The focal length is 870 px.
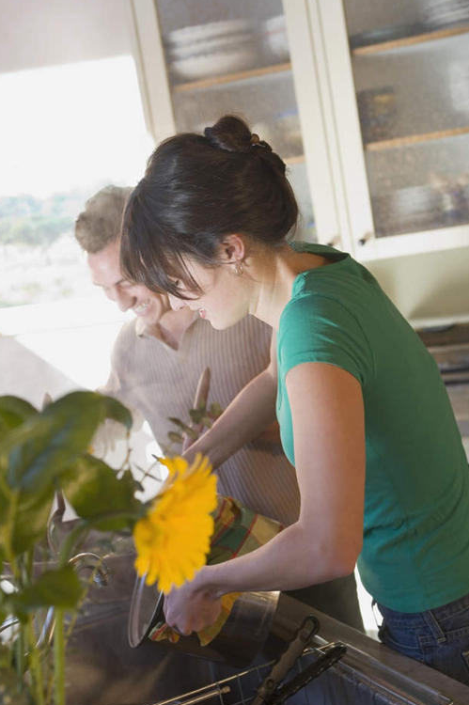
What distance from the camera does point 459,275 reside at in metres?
2.97

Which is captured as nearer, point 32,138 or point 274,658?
point 274,658

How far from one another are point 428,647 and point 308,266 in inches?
18.6

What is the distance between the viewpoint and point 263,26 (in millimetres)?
2649

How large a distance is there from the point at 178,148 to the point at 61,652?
0.71 m

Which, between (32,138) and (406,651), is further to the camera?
(32,138)

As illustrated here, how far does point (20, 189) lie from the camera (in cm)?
327

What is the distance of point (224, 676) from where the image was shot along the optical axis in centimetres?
113

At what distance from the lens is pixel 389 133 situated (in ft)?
8.57

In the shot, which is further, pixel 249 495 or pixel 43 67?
pixel 43 67

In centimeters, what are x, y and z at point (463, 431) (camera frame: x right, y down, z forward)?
(66, 23, 252)

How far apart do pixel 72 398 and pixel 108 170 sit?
112 inches

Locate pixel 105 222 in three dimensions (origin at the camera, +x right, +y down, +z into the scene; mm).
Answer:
(-242, -244, 1641)

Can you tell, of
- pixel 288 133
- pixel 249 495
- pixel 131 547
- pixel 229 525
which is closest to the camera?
pixel 229 525

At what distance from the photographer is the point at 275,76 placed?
8.72ft

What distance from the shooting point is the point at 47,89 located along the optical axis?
3.18 meters

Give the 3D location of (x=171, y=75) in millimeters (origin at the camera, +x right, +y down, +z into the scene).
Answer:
(-196, -862, 2726)

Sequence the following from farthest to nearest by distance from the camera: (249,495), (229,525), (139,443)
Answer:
(139,443) → (249,495) → (229,525)

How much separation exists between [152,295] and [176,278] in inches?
24.2

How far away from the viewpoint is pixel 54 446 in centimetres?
44

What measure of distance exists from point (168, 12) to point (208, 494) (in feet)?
8.26

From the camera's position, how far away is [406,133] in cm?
262

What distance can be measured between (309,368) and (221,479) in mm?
718
